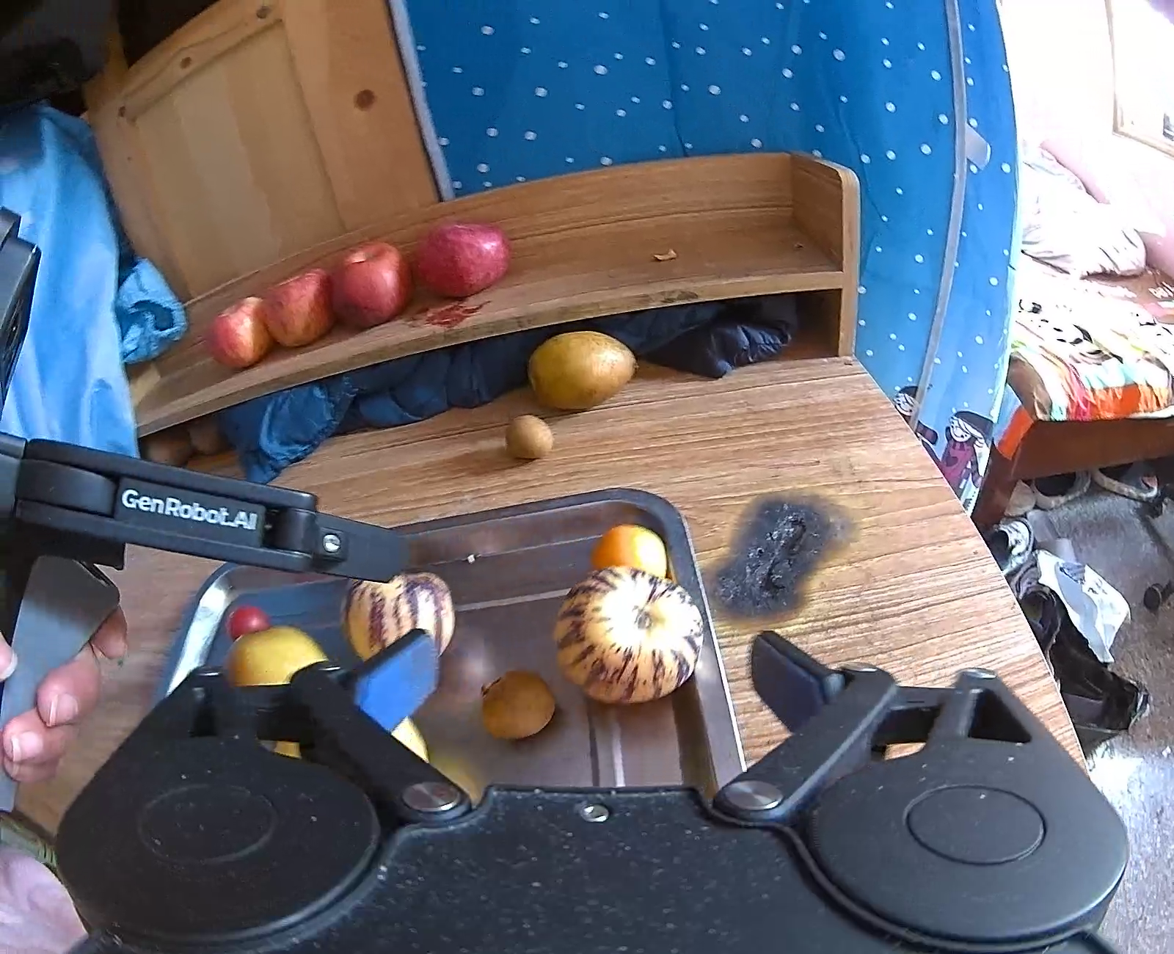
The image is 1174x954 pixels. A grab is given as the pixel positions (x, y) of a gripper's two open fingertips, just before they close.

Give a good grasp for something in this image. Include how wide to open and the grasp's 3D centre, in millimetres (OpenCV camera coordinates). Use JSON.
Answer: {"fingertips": [[516, 667], [537, 762]], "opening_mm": 46, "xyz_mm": [-27, 83, 210]}

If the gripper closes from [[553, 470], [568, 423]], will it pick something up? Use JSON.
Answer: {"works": false, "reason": "slips"}

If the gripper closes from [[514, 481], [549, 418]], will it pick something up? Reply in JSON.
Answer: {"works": false, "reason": "blocked"}

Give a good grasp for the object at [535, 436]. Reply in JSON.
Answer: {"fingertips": [[486, 461], [575, 434]]}

